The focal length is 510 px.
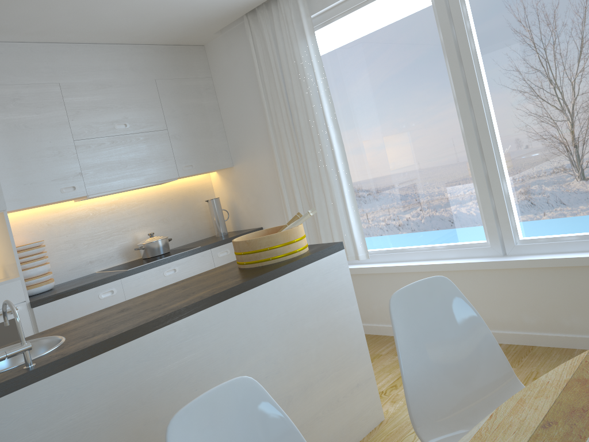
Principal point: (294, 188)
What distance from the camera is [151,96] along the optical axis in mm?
4253

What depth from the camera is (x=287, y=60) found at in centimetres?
393

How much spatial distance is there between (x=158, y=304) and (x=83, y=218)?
2.30 metres

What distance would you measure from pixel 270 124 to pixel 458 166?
1604mm

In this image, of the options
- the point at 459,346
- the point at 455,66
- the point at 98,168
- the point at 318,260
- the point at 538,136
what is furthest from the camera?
the point at 98,168

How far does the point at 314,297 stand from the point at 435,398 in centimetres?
92

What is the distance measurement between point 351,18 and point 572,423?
3.14m

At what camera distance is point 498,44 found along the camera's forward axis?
299cm

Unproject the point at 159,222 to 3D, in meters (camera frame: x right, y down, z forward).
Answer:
(-1.21, 0.30, 4.56)

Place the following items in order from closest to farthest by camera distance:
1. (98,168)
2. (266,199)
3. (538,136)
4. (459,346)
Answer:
(459,346)
(538,136)
(98,168)
(266,199)

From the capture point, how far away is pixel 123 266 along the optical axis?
13.3ft

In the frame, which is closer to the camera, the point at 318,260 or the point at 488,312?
the point at 318,260

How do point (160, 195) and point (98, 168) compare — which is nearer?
point (98, 168)

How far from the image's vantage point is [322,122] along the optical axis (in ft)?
12.6

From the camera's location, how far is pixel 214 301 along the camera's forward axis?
203cm

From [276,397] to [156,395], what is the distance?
22.7 inches

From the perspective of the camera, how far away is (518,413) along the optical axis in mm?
1097

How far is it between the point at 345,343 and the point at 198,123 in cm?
267

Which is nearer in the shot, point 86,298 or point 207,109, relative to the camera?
point 86,298

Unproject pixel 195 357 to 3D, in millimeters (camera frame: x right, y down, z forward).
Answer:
(-377, 641, 1934)

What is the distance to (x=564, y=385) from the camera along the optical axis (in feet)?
3.82

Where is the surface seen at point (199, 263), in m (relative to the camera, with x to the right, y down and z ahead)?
(-0.76, 0.60, 4.11)

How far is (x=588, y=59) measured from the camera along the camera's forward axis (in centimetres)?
269
